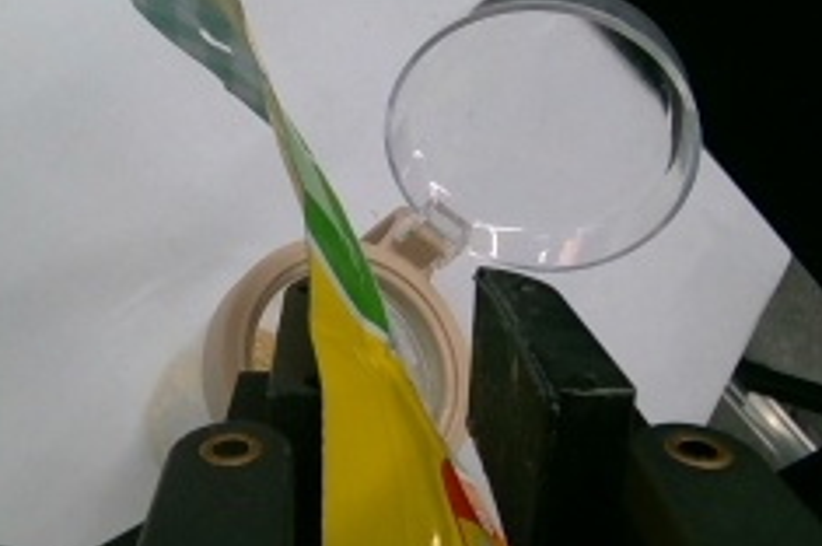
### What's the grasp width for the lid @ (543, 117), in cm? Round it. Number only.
8

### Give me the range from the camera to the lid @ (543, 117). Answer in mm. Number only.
196

